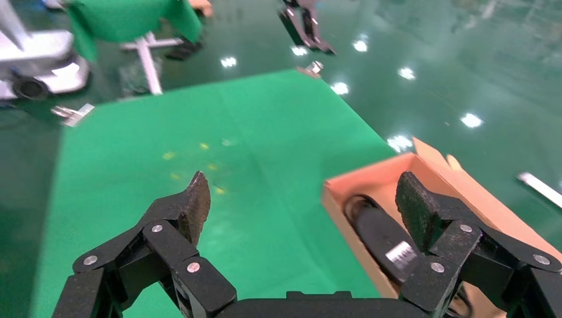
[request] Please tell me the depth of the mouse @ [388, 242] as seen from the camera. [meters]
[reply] 0.364 m
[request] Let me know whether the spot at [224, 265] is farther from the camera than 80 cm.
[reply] No
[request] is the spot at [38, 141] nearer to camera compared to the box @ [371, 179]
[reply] No
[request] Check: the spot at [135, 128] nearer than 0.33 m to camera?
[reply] No
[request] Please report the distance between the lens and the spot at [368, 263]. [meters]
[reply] 0.368 m
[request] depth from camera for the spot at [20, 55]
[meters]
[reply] 1.671 m
